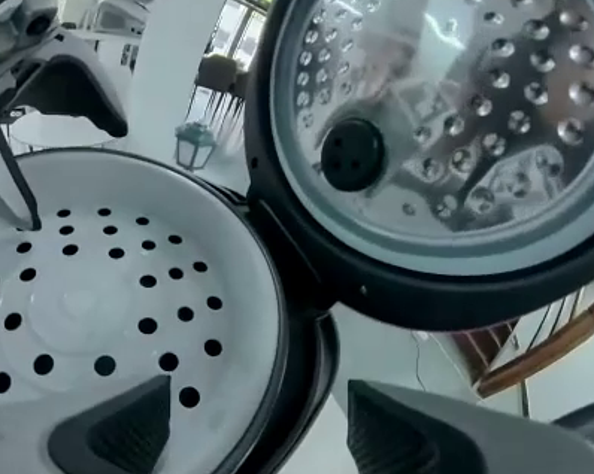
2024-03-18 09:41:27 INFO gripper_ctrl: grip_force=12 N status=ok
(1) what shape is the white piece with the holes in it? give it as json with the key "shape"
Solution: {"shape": "round"}
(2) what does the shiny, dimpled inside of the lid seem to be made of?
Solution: shiny metal
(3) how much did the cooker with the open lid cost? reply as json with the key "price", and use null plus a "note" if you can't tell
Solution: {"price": null, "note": "can't tell the price from the photo"}
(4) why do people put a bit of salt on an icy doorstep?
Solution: salt lowers the freezing point of water, so it helps the ice melt and makes the step less slippery.
(5) What distance is the tray located at [67, 295] from the camera at, in mm? Reply in plain English.
Solution: The tray located at [67, 295] has a depth from the camera of 83 mm.
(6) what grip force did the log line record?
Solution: the log line recorded a grip force of 12 n.
(7) For this image, is the camera closer to pixel [211, 239] or not, when compared with pixel [126, 367]? Return a boolean.
Solution: False
(8) Can you see whether pixel [138, 264] or pixel [451, 325] is farther from the camera? Reply in plain English.
Solution: Of pixel [138, 264] and pixel [451, 325], the one farther from the camera is pixel [138, 264].
(9) Pixel [217, 437] or pixel [105, 122]: which one is nearer the camera? Reply in plain English.
Solution: Of pixel [217, 437] and pixel [105, 122], the shallower in depth is pixel [217, 437].
